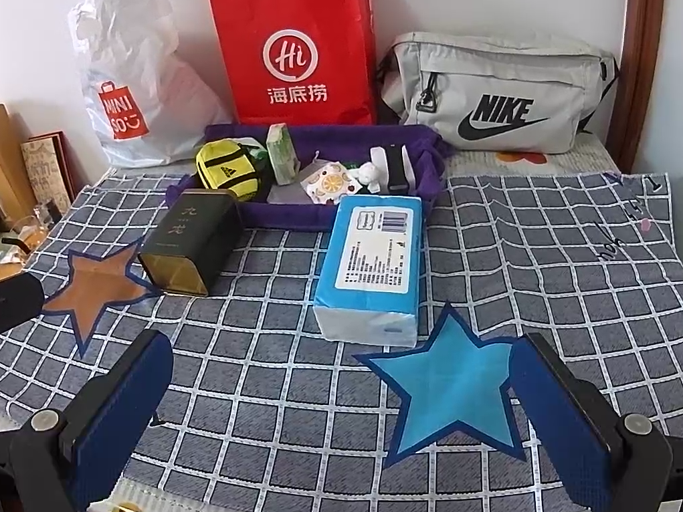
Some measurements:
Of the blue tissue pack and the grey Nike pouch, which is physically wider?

the grey Nike pouch

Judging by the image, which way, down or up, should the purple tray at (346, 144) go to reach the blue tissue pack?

down

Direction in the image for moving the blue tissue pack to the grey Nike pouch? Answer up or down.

up

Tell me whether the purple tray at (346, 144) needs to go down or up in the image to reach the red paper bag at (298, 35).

up

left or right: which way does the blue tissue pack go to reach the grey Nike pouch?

right

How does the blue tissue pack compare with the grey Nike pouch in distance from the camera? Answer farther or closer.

closer

